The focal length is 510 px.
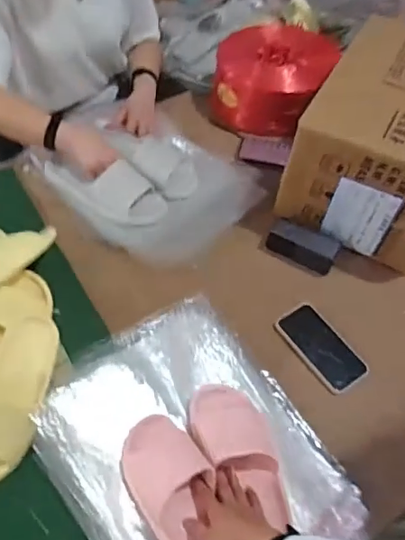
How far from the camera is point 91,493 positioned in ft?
2.14

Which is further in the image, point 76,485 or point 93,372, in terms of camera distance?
point 93,372

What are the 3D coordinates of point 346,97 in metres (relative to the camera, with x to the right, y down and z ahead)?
(0.239, -0.286, 0.883)

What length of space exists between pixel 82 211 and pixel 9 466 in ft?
1.51

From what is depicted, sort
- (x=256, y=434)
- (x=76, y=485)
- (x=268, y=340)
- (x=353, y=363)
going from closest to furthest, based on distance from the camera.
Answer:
(x=76, y=485), (x=256, y=434), (x=353, y=363), (x=268, y=340)

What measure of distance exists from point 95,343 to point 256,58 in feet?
2.36

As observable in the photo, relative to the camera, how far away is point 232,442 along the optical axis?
0.72m

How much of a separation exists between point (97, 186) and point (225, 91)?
361 millimetres

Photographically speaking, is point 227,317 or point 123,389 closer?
point 123,389

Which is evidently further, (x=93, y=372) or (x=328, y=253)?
(x=328, y=253)

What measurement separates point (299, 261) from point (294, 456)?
14.42 inches

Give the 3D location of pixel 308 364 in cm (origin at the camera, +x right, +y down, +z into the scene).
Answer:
(17.4, 15.7, 84.8)

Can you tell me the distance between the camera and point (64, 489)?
2.150ft

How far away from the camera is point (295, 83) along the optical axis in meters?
1.13

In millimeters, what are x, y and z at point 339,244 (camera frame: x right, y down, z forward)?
(243, -44, 932)

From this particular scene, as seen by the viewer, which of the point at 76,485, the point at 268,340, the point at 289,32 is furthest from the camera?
the point at 289,32

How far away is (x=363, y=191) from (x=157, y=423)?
0.50 metres

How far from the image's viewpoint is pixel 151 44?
121.5cm

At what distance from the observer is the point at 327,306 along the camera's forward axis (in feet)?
3.11

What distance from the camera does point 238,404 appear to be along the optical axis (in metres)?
0.74

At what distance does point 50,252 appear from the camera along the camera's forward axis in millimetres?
871

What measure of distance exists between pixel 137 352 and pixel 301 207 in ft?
1.31

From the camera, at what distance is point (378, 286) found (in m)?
0.91
